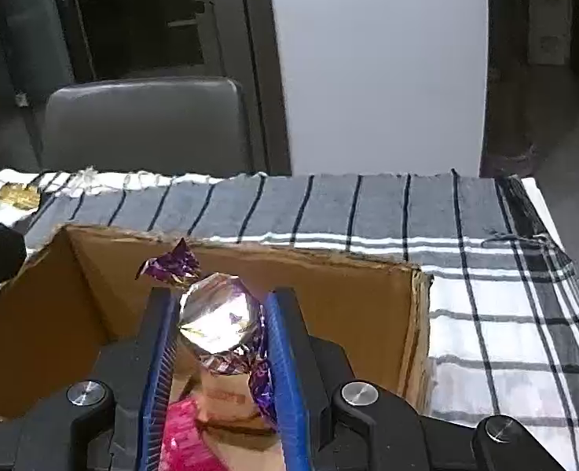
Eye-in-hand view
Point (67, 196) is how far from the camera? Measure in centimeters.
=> 63.6
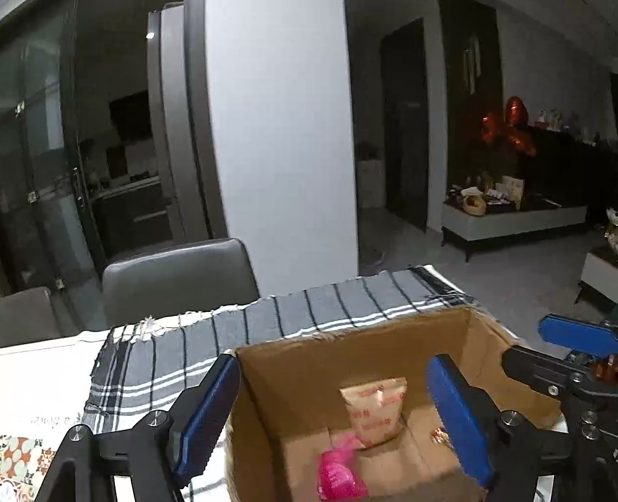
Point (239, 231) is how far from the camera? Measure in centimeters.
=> 133.0
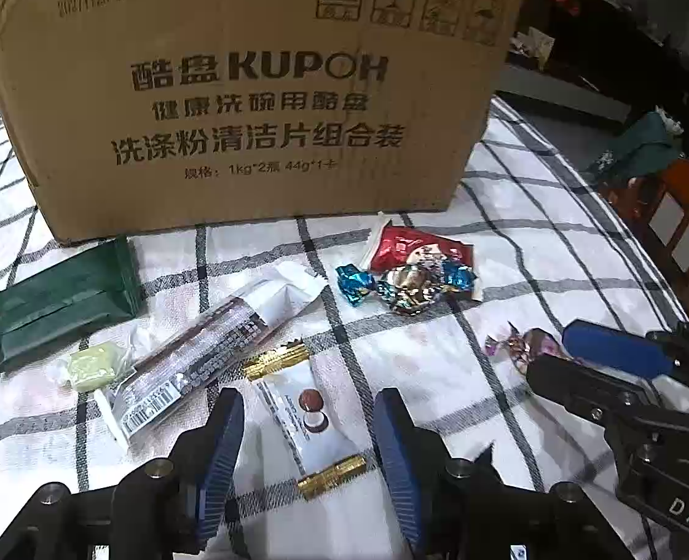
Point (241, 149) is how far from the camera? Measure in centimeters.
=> 15.8
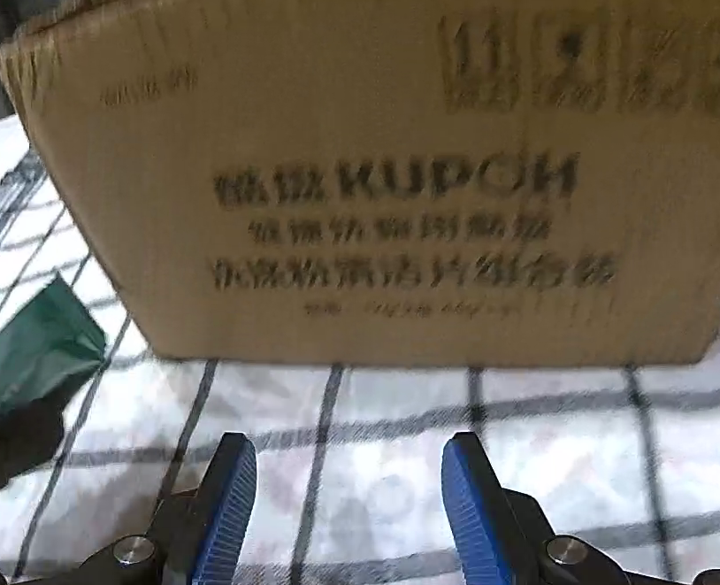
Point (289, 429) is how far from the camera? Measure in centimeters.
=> 20.1
